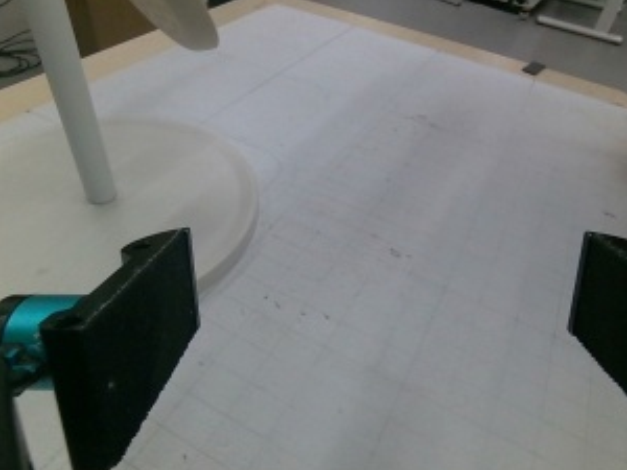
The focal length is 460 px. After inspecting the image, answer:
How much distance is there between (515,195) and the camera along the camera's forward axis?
1.231ft

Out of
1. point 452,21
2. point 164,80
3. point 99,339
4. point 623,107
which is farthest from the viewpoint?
point 452,21

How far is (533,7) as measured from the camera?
2.918m

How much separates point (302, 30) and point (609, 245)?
593 mm

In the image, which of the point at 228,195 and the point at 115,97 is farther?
the point at 115,97

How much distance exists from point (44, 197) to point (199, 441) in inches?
7.93

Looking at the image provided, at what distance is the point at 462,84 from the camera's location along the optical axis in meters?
0.524

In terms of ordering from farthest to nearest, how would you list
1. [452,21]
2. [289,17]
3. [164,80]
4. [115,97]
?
[452,21] > [289,17] > [164,80] > [115,97]

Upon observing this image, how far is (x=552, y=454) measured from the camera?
0.729 ft

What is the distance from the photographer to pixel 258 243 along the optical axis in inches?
12.31

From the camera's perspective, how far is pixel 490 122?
463mm

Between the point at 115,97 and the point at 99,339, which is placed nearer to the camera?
the point at 99,339

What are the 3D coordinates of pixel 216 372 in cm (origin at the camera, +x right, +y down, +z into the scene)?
(-5.1, 7.3, 24.2)

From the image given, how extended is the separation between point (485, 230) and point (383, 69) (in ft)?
0.907

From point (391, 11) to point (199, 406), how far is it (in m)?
2.900

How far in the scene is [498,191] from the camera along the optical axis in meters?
0.378

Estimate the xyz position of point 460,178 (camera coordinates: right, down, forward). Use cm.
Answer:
(12.8, -4.9, 38.7)

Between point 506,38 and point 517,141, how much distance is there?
8.348ft

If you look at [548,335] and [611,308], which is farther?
[548,335]

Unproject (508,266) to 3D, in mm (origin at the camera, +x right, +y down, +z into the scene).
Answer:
(139, 22, 315)

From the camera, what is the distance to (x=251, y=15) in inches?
24.45

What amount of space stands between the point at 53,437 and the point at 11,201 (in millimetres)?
169

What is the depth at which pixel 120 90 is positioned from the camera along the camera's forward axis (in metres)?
0.445
